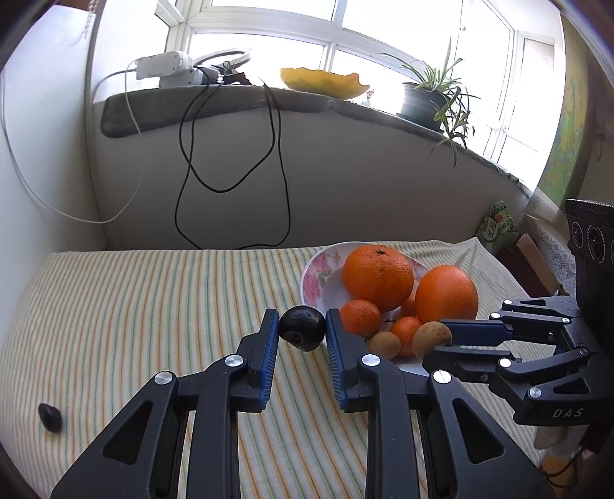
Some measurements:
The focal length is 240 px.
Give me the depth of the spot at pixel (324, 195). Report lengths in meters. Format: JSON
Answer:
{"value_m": 0.494}
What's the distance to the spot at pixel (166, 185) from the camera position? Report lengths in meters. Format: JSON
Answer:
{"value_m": 0.375}
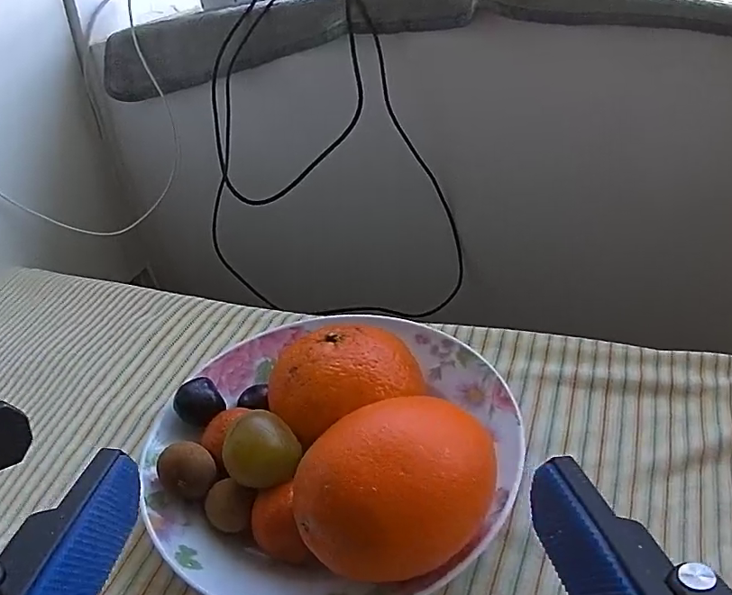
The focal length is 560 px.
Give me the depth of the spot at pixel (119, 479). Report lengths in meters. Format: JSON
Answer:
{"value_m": 0.098}
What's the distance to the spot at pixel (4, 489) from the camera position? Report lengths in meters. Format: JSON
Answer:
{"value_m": 0.267}
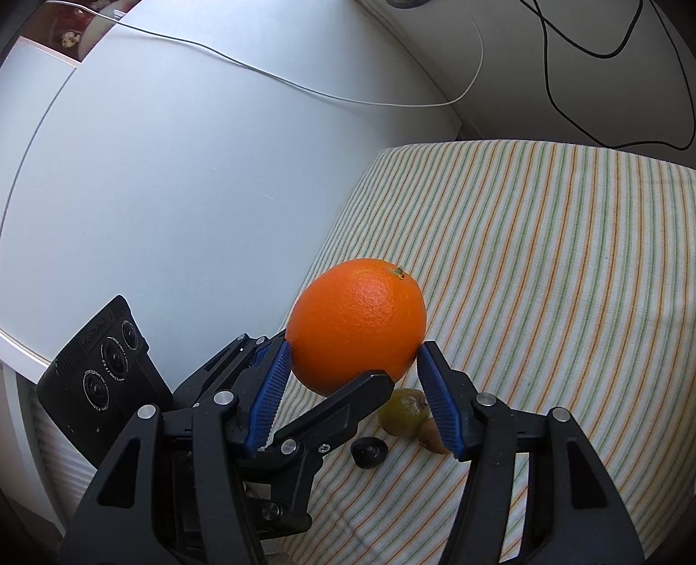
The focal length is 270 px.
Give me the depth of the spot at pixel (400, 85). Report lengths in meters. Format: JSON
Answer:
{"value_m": 0.320}
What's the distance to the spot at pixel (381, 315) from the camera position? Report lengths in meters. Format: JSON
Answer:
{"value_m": 0.111}
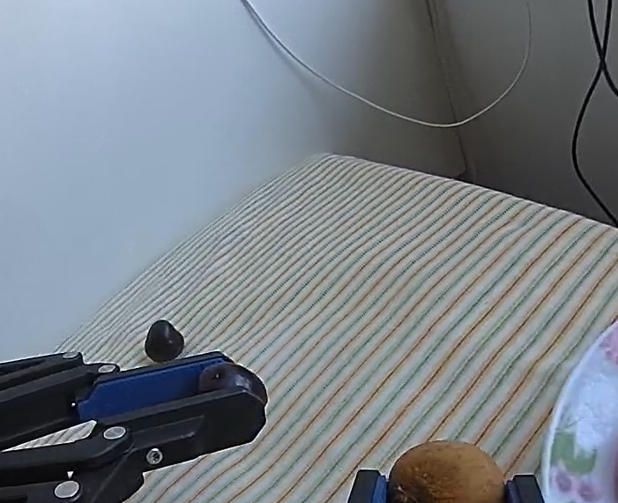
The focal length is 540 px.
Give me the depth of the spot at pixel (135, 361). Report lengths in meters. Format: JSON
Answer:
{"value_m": 0.349}
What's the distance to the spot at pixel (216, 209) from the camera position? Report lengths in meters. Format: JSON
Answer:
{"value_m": 0.484}
